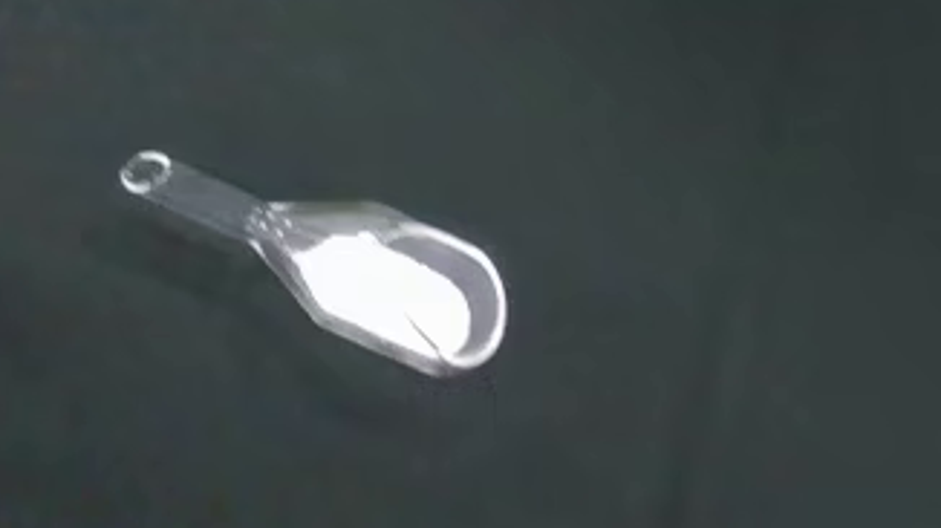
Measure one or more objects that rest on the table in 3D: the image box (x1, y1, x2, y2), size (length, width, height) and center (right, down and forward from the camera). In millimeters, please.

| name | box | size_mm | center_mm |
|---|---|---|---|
| clear scoop with powder | [121, 153, 508, 375] | [103, 30, 22] | [-39, -1, 469] |

